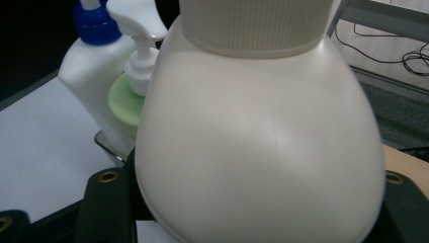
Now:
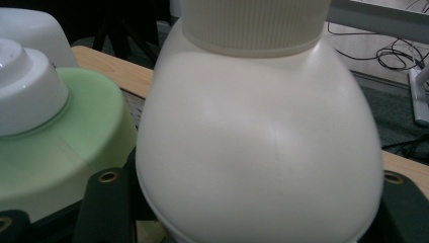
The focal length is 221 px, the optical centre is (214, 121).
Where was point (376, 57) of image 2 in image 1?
[402, 61]
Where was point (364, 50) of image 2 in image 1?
[390, 53]
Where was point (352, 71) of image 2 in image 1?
[374, 74]
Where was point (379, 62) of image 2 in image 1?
[405, 66]
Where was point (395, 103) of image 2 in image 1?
[415, 109]
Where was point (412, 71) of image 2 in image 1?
out of view
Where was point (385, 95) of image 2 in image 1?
[407, 100]
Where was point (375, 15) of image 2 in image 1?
[405, 18]
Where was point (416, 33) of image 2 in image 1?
out of view
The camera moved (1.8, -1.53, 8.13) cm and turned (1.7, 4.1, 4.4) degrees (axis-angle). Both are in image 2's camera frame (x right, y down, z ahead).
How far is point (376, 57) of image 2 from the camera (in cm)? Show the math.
Match in image 1: (402, 61)
Lens distortion: small
Corrected for the turn = (402, 61) rotated by (-1.7, -4.1, -4.4) degrees = (370, 58)
Disparity in x = 370 − 376 = -6 px, too small to triangulate
Depth ≈ 153.6 cm
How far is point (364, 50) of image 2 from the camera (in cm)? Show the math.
Match in image 1: (390, 53)
Lens distortion: small
Corrected for the turn = (390, 53) rotated by (-1.7, -4.1, -4.4) degrees = (359, 51)
Disparity in x = 359 − 364 = -5 px, too small to triangulate
Depth ≈ 159.7 cm
